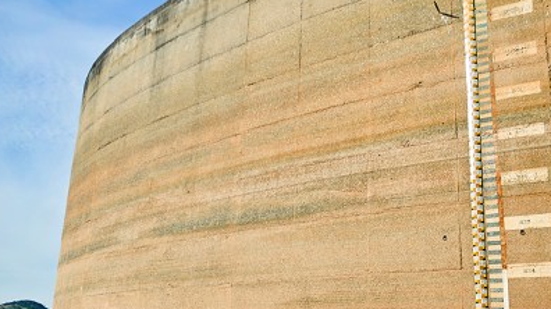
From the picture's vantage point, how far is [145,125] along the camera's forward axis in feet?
42.1

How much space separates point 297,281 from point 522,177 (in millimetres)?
3644

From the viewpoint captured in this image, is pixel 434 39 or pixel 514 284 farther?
pixel 434 39

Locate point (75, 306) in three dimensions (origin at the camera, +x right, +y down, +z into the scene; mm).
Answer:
(-4984, 3802, 13361)

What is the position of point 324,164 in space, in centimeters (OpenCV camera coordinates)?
(81, 17, 894)

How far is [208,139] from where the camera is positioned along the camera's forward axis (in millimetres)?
10948

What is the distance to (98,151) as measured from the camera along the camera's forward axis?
14780 mm

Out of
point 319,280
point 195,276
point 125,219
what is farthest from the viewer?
point 125,219

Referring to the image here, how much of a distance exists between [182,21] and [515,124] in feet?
26.7

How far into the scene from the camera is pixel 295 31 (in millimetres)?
10246

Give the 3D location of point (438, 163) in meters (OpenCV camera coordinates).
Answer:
(2.32, 0.13, 7.78)

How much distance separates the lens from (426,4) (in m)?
8.70

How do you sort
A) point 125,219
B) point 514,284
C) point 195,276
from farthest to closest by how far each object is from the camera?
point 125,219
point 195,276
point 514,284

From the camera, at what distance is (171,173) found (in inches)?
451

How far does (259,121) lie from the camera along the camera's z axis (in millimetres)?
10149

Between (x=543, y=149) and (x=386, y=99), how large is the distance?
2.43 m

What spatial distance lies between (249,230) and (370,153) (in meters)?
2.55

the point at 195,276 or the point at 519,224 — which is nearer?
the point at 519,224

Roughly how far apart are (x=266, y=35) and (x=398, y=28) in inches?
112

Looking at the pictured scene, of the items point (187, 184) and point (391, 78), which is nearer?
point (391, 78)

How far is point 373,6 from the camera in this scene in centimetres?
929

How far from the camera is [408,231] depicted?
7.71m

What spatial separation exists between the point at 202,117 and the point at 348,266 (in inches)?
187
